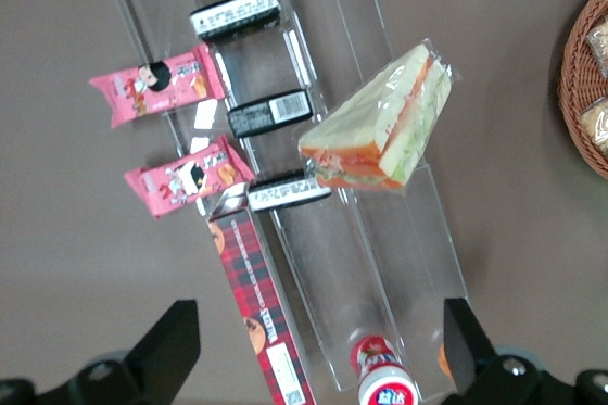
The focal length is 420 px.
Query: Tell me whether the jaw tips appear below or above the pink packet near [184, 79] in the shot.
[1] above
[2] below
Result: [2] below
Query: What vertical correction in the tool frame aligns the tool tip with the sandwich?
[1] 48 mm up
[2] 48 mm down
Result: [1] 48 mm up
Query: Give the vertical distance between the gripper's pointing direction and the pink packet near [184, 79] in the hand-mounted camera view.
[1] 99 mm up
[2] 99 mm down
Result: [1] 99 mm up
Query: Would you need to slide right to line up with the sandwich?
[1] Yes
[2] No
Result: [1] Yes
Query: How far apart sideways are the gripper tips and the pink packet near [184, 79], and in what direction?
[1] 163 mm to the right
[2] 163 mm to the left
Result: [2] 163 mm to the left
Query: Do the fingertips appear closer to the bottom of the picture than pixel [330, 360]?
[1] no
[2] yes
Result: [1] no
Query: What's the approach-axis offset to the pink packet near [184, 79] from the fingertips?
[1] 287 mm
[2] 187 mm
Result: [1] 287 mm
